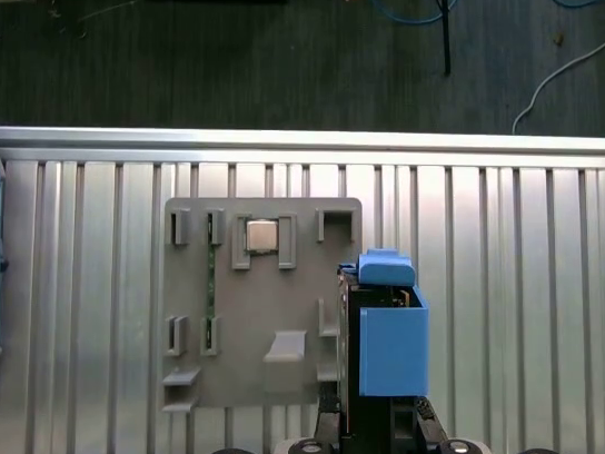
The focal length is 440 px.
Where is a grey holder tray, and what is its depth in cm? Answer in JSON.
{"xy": [250, 333], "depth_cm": 45.4}
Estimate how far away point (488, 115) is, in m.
1.36
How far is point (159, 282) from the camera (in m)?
0.46
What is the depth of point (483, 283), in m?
0.49
